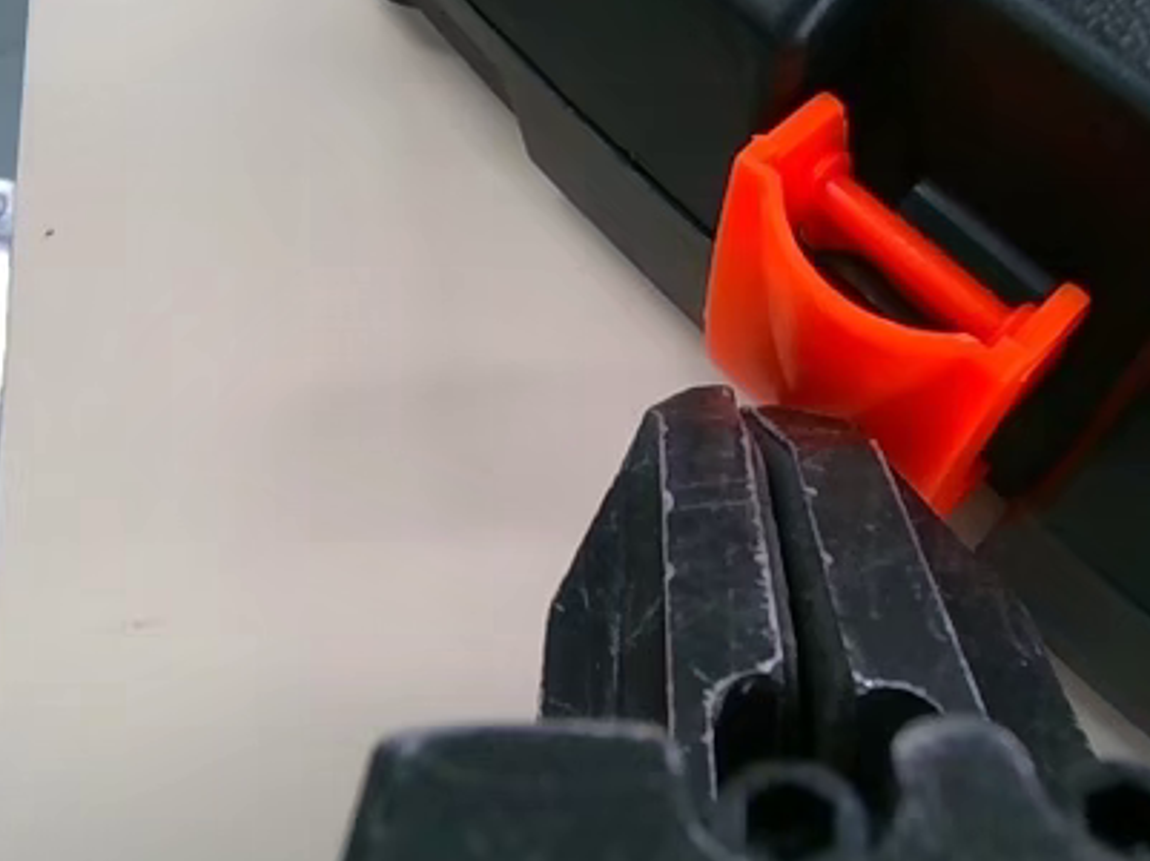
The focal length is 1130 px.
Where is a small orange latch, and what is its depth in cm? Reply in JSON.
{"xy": [927, 391], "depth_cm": 9.2}
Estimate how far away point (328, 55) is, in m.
0.168
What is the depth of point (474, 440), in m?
0.137
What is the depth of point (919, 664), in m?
0.061
